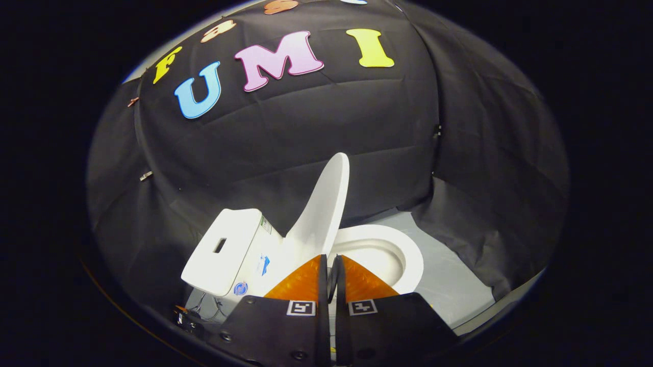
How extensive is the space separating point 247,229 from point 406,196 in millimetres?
992

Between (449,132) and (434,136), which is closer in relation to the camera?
(449,132)

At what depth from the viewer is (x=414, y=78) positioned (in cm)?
55.8

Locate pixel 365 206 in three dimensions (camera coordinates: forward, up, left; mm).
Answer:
(1062, -146, -223)

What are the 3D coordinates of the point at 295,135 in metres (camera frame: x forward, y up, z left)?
(0.719, 0.275, 0.168)

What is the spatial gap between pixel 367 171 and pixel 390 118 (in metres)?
0.349

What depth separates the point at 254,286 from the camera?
342 mm

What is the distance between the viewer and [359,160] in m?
0.838

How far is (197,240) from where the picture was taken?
3.223ft

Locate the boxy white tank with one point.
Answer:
(224, 250)

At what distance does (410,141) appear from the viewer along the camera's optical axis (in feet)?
2.600

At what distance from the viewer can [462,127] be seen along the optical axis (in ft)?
1.868

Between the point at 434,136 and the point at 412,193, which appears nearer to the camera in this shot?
the point at 434,136

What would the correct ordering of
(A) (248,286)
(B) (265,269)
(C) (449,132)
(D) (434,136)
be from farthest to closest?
(D) (434,136)
(C) (449,132)
(B) (265,269)
(A) (248,286)

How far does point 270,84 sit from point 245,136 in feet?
1.010

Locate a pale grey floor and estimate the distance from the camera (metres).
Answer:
(449, 275), 0.685 metres

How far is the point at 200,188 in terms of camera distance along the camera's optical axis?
0.809 m

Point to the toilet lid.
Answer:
(326,204)

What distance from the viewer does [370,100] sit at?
0.640 m

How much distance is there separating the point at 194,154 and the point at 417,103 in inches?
49.65
